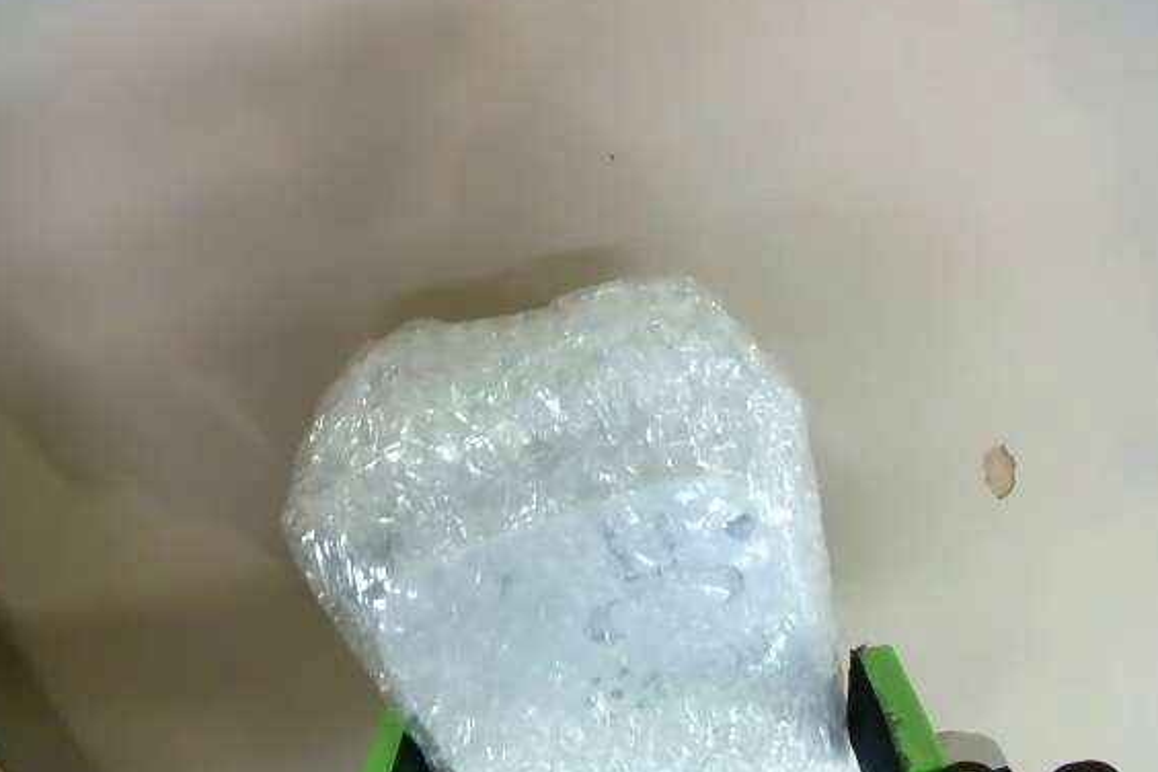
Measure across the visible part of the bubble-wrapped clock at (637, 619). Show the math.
Physical size ≈ 7.8 cm
Opposite edges: (370, 671), (828, 583)
Size in the image = sqrt((828 - 370)^2 + (671 - 583)^2) = 466 px
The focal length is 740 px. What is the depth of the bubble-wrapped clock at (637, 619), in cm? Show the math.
Depth = focal length * physical size / size in the image = 740 * 7.8 / 466 = 12.4 cm
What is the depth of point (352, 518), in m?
0.108
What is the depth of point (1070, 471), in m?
0.171
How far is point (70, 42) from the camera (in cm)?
10.8
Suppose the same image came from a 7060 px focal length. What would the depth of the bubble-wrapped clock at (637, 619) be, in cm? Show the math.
Depth = focal length * physical size / size in the image = 7060 * 7.8 / 466 = 118.2 cm
